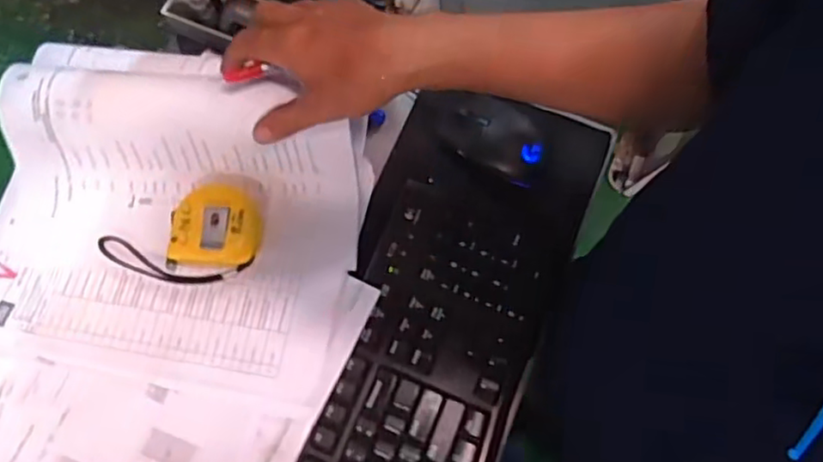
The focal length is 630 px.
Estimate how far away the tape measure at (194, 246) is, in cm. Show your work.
Opposite edges: (115, 264), (254, 191)
Real span ≈ 12.8 cm
Span in pixels = √((254 − 115)² + (264 − 191)²) = 157 px
Depth = focal length × real span ÷ span in pixels = 630 × 12.8 ÷ 157 = 51.4 cm
